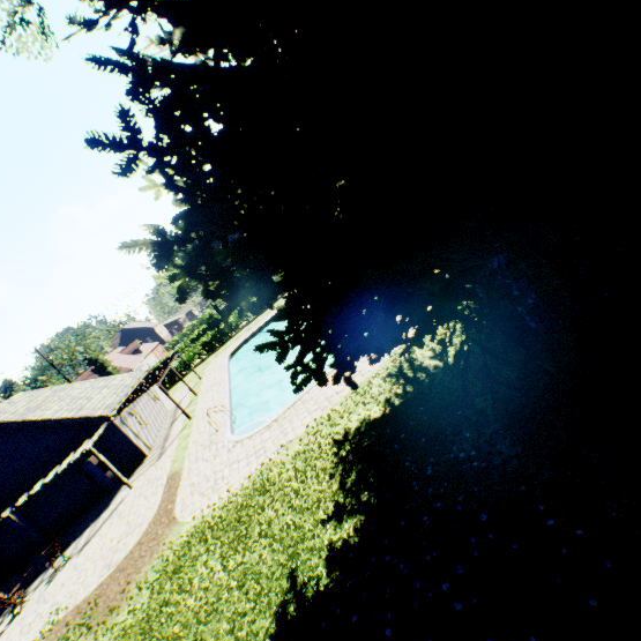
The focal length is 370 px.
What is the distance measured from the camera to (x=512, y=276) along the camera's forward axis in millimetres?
7554

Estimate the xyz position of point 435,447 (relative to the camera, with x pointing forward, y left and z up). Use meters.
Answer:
(7.57, -2.30, -2.55)

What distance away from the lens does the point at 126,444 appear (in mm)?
21342

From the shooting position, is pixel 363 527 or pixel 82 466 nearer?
pixel 363 527

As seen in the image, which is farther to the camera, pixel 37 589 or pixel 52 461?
pixel 52 461

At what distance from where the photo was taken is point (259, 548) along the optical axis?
8661 millimetres

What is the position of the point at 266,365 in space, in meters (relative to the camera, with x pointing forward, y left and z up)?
(33.54, 4.98, -4.12)

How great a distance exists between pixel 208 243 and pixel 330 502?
6.15 m

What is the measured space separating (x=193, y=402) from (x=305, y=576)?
67.9ft

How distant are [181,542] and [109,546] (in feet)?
18.9

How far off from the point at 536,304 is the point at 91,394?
25896 mm

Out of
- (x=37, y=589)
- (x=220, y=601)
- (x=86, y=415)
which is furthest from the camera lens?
(x=86, y=415)

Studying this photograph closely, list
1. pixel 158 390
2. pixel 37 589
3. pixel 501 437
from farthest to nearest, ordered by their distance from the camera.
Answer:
pixel 158 390 > pixel 37 589 > pixel 501 437

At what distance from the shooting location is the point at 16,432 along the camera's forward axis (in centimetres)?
1979

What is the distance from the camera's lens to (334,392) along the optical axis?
1285 centimetres

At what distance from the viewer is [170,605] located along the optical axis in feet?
29.4

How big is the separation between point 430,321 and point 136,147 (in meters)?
5.62

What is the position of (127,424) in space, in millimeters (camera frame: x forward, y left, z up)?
(21804, 11633, -6276)

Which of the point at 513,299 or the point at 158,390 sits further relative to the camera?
the point at 158,390

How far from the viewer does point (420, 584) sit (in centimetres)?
567

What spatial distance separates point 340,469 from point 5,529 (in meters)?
22.9

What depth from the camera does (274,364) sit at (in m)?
31.7

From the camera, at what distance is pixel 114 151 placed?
392 cm
